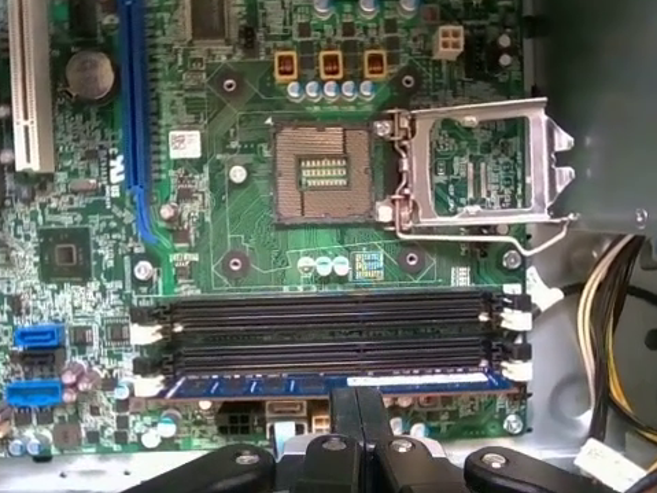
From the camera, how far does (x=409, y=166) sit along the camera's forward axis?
22.4 cm

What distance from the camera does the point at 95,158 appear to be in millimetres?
224

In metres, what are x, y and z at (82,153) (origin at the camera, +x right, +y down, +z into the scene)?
(-0.103, -0.039, 0.225)

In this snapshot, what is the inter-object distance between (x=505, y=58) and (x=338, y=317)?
0.125 m

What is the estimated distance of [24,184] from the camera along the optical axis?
0.224 metres

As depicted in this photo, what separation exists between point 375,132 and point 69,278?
0.472 feet

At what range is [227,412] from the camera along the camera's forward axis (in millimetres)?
230

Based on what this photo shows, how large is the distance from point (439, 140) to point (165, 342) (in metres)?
0.142

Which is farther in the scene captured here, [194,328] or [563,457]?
[563,457]

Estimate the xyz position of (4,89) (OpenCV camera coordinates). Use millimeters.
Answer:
(-131, -63, 214)

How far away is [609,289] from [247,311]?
0.155m

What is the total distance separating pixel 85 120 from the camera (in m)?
0.224

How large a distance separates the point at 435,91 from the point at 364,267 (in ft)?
0.264

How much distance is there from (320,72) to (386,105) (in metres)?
0.031

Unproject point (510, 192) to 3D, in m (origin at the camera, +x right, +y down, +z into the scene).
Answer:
(0.078, -0.023, 0.233)

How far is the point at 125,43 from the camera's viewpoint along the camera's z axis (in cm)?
21.4

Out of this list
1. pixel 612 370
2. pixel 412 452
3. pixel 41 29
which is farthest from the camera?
pixel 612 370

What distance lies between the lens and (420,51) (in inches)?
8.97

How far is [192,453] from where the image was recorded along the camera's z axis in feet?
0.790

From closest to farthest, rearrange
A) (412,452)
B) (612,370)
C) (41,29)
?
(412,452), (41,29), (612,370)

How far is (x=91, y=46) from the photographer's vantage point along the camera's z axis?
0.718 feet

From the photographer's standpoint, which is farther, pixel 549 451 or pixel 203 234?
pixel 549 451

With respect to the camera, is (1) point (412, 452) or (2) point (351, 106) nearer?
(1) point (412, 452)
